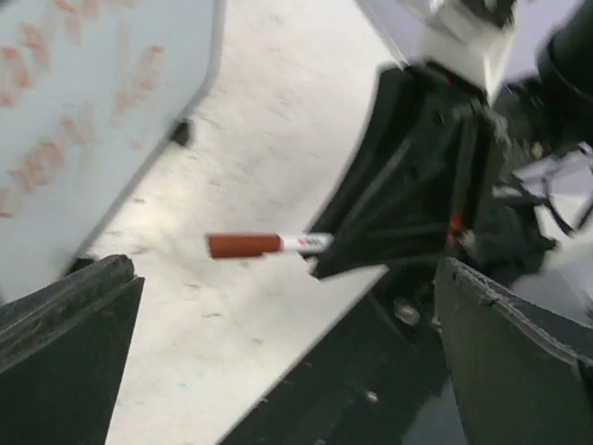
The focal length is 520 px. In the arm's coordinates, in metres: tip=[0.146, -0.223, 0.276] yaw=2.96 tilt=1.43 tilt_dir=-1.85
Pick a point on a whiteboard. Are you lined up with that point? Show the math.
Whiteboard: at (38, 95)
Where the gripper would land if lowered vertically: (57, 393)
Gap right in the picture: about -0.071 m
Gap up in the picture: about 0.111 m
Picture right, in the arm's axes = (cos(yaw), sin(yaw)) = (cos(2.96), sin(2.96)) = (-0.984, 0.181)
Picture up, in the arm's axes = (-sin(yaw), cos(yaw)) = (-0.181, -0.984)
Move = gap right * picture right + gap up * picture up = -0.071 * (-0.984, 0.181) + 0.111 * (-0.181, -0.984) = (0.050, -0.122) m
Target = tip + move = (0.146, -0.223) + (0.050, -0.122) = (0.196, -0.345) m
Length of the move = sqrt(0.050^2 + (-0.122)^2) = 0.132 m
Lined up (within 0.02 m)? 0.132 >= 0.02, so no
